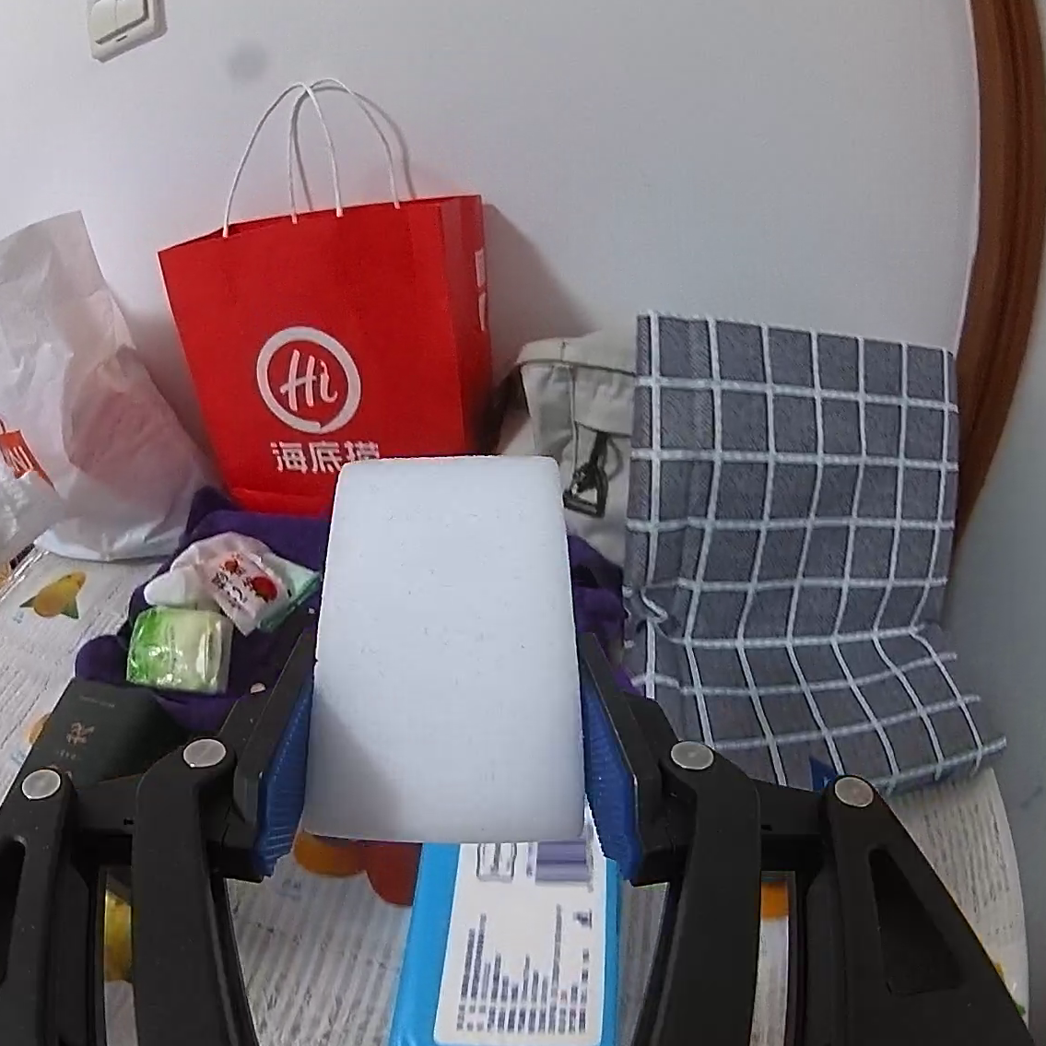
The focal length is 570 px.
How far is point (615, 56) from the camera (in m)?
0.322
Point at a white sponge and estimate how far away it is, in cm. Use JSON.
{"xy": [444, 733], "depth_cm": 9.5}
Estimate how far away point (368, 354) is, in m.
0.383
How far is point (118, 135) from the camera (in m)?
0.405
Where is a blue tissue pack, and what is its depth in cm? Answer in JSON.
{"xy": [511, 969], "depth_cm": 16.6}
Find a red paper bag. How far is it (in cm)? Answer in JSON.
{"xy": [332, 333], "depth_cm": 37.9}
